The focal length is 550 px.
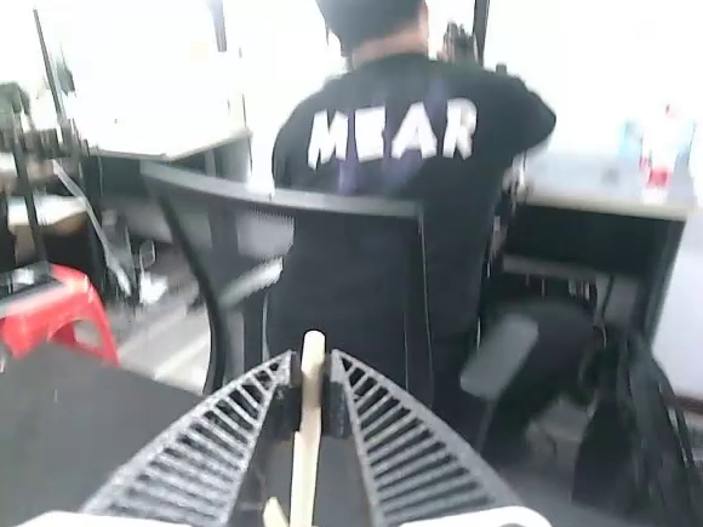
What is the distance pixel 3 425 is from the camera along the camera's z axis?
59.0cm

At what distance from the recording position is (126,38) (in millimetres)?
2111

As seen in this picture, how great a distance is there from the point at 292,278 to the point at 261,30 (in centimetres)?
152.1

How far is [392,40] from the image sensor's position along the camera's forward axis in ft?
2.640

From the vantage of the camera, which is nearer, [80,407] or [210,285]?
[80,407]

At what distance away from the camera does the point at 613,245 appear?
135.0 centimetres

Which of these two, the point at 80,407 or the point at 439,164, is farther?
the point at 439,164

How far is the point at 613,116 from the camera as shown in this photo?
1.522 m

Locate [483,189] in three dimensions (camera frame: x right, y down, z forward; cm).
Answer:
(19.2, -10.8, 81.0)

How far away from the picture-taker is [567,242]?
4.560ft

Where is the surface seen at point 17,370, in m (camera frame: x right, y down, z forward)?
(-0.415, 0.133, 0.677)

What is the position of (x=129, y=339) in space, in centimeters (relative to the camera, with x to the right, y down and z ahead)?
(-79.8, 27.4, 196.2)

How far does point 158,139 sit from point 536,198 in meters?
1.282

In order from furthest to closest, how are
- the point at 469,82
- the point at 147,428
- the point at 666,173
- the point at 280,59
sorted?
the point at 280,59 > the point at 666,173 > the point at 469,82 > the point at 147,428

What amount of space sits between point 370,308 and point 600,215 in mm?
813

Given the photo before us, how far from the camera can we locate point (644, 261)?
1.339 meters

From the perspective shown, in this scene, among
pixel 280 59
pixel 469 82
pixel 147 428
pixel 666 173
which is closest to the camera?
pixel 147 428

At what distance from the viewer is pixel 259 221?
2.544 feet

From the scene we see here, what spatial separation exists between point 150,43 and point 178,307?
3.389ft

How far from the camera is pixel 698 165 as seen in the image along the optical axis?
1466 mm

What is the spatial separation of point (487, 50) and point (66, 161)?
4.642 feet

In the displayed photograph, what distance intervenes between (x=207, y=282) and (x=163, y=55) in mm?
1648

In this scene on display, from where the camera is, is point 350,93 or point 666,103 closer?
point 350,93
